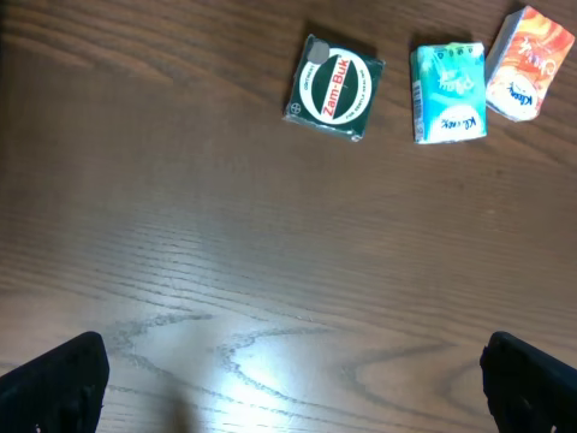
Depth estimate for point (88,118), please.
It's about 0.300 meters away.
Camera-to-point (231,69) range?
The camera is 0.307 meters from point (231,69).
Give me the range from the camera to point (203,393).
Roughly 0.341 meters.
Give me the range from the camera to point (475,131).
That's 0.306 meters.
Estimate the distance from the camera to point (230,200).
It's about 0.321 meters away.
Does point (492,200) fall at a range of less than 0.15 meters from the camera? True or false?
false
Range to point (275,167)?
About 0.322 meters.
